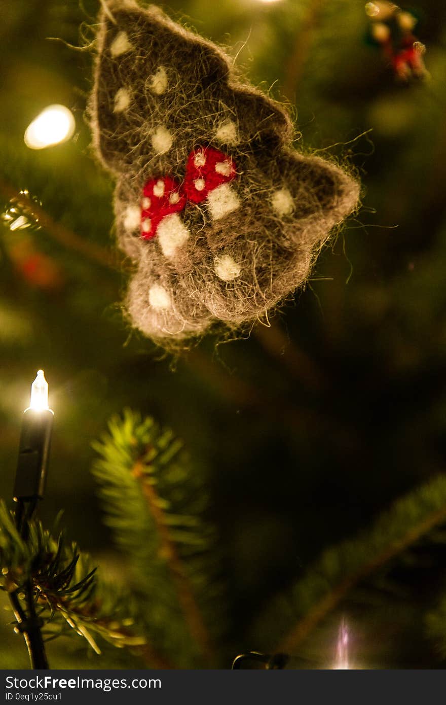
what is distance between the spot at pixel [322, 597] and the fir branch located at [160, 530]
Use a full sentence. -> The straight-line distance between the spot at pixel [322, 597] and the fir branch located at [160, 530] is 2.5 inches.
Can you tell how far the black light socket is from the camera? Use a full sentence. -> The black light socket has a depth from the camera of 7.0 inches.
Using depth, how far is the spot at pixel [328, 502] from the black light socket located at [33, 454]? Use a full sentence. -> A string stretched from the spot at pixel [328, 502] to the black light socket located at [33, 454] would measure 6.6 inches.
